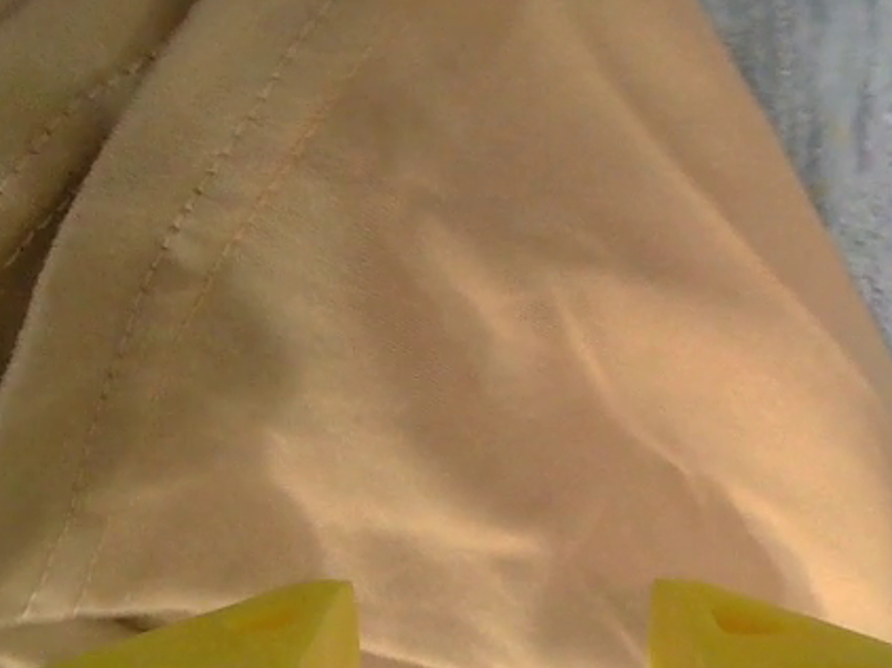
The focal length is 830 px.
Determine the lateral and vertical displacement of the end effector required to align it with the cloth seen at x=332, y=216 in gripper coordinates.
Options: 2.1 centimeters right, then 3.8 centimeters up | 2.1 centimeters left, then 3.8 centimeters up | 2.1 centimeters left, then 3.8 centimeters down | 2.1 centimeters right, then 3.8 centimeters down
2.1 centimeters left, then 3.8 centimeters up
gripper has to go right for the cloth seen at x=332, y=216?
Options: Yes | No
No
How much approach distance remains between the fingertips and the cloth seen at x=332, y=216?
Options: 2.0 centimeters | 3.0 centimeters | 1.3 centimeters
3.0 centimeters
